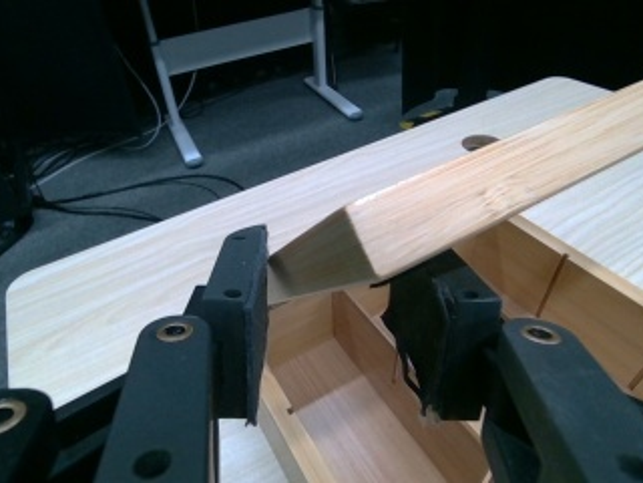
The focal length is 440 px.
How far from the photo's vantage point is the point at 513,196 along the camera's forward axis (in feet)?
0.260

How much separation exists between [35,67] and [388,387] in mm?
2065

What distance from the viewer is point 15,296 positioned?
15.58 inches

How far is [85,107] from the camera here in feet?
6.140

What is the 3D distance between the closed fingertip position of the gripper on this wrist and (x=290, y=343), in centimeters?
21.4

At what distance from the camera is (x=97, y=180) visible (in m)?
1.765

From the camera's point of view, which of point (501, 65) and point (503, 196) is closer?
point (503, 196)

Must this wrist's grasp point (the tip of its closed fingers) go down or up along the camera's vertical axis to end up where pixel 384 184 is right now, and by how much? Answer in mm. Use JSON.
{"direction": "up", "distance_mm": 73}

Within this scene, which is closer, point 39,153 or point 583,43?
point 583,43

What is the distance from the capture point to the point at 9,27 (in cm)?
161.3

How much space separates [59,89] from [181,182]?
2.325 ft

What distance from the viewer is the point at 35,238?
4.893 ft

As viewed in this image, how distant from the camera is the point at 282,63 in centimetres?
252.7

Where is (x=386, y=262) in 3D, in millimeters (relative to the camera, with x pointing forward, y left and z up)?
(71, -10, -3)

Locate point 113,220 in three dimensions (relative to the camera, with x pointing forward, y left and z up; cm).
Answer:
(155.1, 76.3, 7.7)

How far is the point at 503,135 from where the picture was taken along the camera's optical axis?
57.7 cm

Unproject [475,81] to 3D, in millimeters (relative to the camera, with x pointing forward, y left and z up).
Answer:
(1559, -536, 560)

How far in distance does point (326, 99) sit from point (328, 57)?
0.963 ft

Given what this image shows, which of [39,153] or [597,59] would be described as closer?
[597,59]

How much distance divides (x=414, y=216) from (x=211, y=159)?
186.0 cm

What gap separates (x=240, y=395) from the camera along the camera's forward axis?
0.079 metres

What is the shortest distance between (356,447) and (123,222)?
1470 millimetres

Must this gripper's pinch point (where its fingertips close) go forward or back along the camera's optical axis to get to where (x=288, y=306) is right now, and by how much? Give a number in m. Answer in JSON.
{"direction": "forward", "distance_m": 0.177}

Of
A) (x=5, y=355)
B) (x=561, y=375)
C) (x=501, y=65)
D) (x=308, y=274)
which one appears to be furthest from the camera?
(x=501, y=65)

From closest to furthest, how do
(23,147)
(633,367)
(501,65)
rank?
(633,367), (501,65), (23,147)

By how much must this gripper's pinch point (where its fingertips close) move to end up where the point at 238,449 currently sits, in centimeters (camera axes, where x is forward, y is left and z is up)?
(16.9, 5.7, -13.0)

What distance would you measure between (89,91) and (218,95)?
0.698 metres
